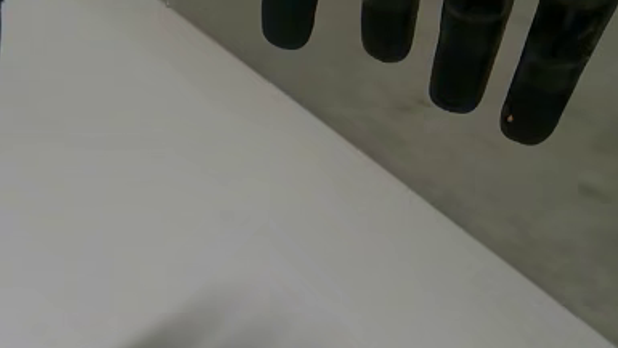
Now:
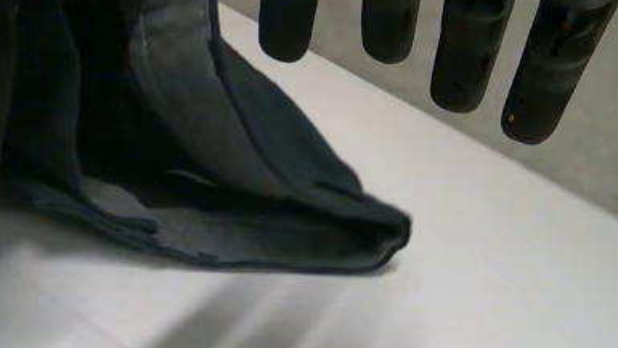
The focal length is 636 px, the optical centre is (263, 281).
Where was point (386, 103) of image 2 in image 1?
[314, 130]
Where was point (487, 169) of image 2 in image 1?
[398, 206]
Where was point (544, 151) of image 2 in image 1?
[457, 197]
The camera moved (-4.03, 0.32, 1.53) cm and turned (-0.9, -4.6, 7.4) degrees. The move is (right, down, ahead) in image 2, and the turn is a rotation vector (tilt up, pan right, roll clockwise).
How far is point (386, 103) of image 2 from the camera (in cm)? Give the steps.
Match in image 1: (314, 130)
Lens distortion: small
Corrected for the turn = (314, 130) rotated by (0.9, 4.6, -7.4) degrees = (345, 109)
Shift in x = 345 - 386 = -41 px
Pixels from centre = 345 - 263 = 82 px
Depth = (focal length * move right - pixels from centre * move ahead) / shift = (636 * (-4.03) - 82 * 1.53) / (-41) = (-2563.08 - 125.46) / (-41) = -2688.54 / (-41) = 65.6 cm
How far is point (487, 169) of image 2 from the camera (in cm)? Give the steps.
Match in image 1: (398, 206)
Lens distortion: small
Corrected for the turn = (398, 206) rotated by (0.9, 4.6, -7.4) degrees = (441, 174)
Shift in x = 441 - 487 = -46 px
Pixels from centre = 441 - 263 = 178 px
Depth = (focal length * move right - pixels from centre * move ahead) / shift = (636 * (-4.03) - 178 * 1.53) / (-46) = (-2563.08 - 272.34) / (-46) = -2835.42 / (-46) = 61.6 cm
